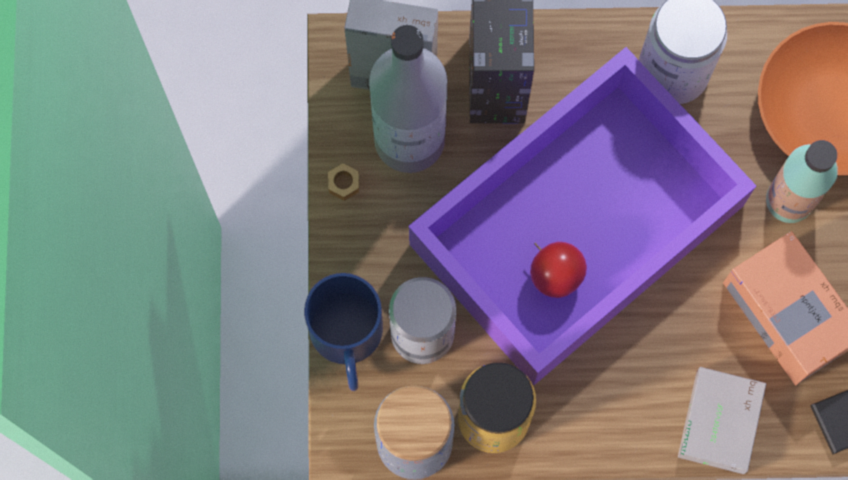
Input: So how far away from us is the jar seen at [496, 407] in this picture?
Output: 1.77 metres
Input: Estimate the distance from the camera to the point at [817, 420].
Output: 1.89 metres
Input: distance camera the bottle seen at [408, 103]
Output: 1.77 metres
Input: At what distance from the camera does the box seen at [722, 420] appear?
Output: 1.87 metres
Input: Distance of the point at [690, 95] from the lens?
Output: 1.96 metres
